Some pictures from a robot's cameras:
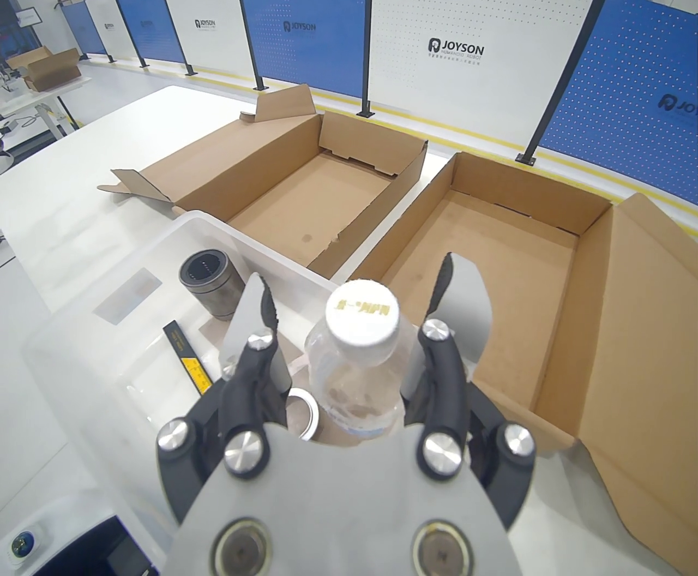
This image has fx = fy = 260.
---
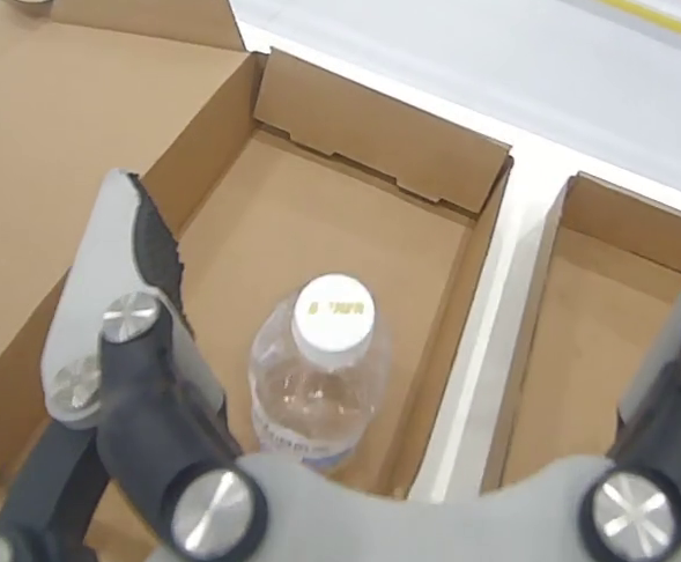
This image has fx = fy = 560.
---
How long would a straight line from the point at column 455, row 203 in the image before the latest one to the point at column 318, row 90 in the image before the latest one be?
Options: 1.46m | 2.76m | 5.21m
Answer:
2.76m
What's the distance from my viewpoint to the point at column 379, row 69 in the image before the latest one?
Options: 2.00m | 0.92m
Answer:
2.00m
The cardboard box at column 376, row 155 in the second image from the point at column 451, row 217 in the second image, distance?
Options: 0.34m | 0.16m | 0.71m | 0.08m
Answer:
0.08m
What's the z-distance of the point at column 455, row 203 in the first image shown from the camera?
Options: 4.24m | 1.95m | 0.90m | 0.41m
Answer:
0.41m
